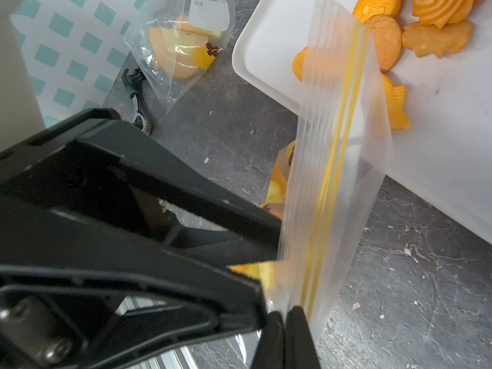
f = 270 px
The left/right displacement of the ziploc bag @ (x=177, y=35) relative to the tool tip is 12.1 cm left.
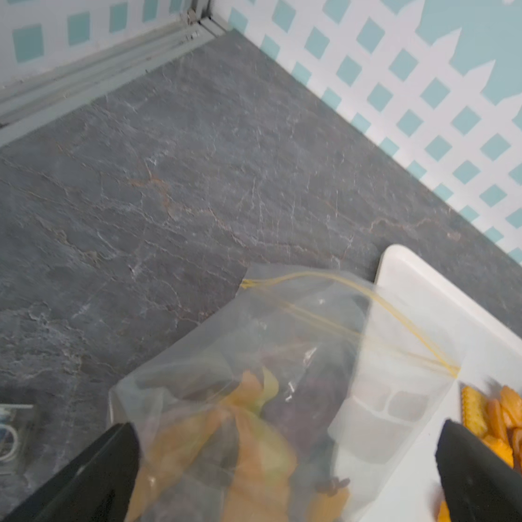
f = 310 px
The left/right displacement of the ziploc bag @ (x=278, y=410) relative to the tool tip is 0.4 cm left.
